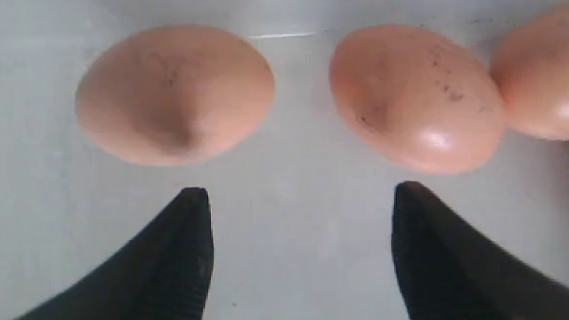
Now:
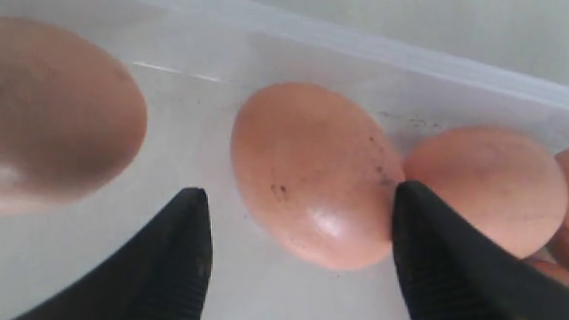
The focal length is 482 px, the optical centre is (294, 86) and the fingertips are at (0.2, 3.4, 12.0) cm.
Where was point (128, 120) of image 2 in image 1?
[259, 80]
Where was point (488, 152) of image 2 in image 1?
[561, 30]
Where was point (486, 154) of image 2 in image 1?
[558, 33]
